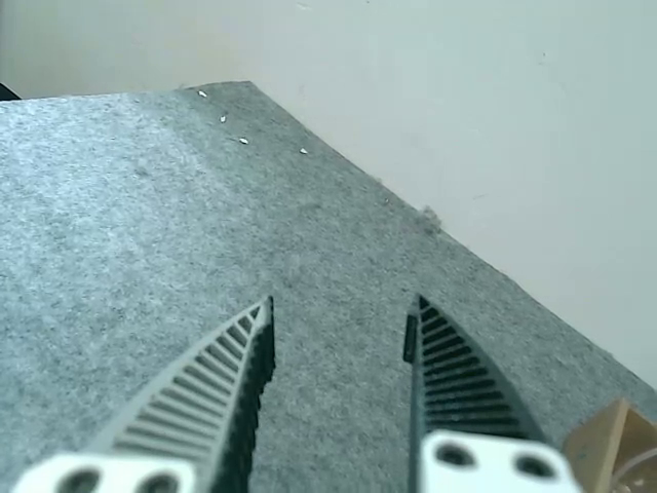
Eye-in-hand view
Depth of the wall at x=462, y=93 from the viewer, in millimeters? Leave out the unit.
486

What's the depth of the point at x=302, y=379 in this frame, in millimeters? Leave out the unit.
307

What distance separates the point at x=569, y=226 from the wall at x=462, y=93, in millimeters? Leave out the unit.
173

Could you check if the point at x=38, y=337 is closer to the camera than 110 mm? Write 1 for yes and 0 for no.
0

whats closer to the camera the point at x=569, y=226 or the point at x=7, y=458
point at x=7, y=458

